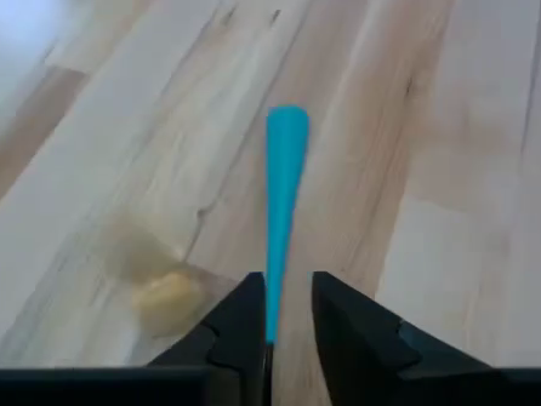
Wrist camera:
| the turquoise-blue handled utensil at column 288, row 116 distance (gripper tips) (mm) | 103 |
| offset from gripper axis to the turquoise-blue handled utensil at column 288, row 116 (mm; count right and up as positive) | [6, 39] |
